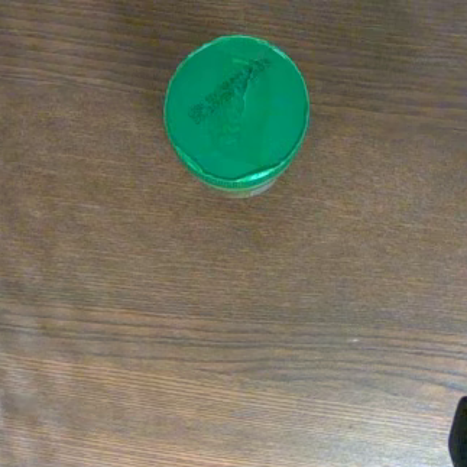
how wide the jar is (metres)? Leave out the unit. 0.066
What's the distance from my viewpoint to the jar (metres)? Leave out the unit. 0.210
